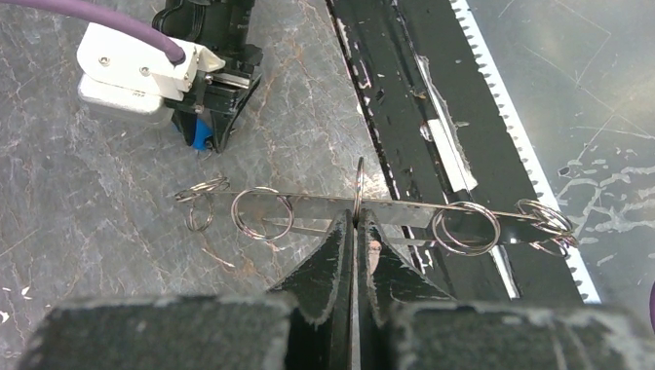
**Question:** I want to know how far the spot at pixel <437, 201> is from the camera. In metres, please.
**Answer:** Around 0.360 metres.

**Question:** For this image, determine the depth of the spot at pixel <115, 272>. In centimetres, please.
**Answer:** 38.5 centimetres, roughly.

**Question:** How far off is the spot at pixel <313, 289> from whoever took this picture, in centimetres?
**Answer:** I'd estimate 8.4 centimetres.

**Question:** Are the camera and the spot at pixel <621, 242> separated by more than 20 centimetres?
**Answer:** yes

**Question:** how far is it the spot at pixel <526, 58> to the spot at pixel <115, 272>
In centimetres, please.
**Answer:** Just about 41.9 centimetres.

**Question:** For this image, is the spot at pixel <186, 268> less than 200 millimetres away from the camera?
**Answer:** no

